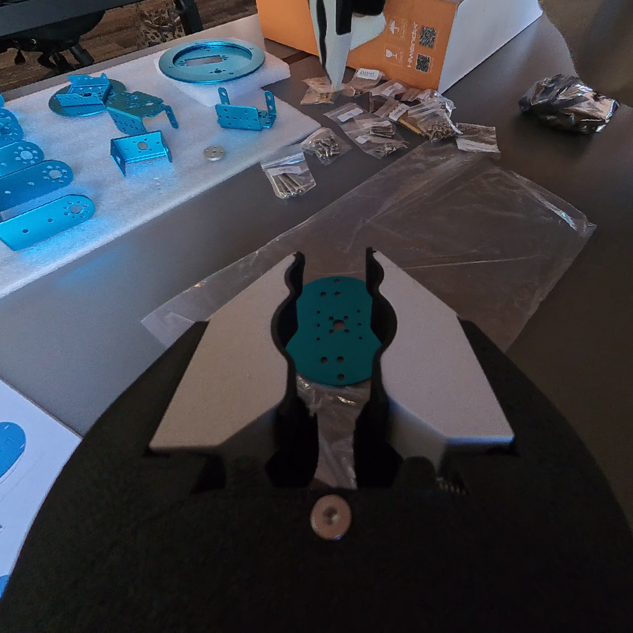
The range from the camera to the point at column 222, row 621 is 1.8 inches.
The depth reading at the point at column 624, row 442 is 7.0 inches.
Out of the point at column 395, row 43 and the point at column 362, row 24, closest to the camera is the point at column 362, row 24.
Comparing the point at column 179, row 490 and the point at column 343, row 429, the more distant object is the point at column 343, row 429.
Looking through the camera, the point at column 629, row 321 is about 8.2 inches away.
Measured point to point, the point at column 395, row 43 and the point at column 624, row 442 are 16.1 inches apart.
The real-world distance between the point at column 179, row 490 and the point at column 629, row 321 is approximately 10.9 inches.
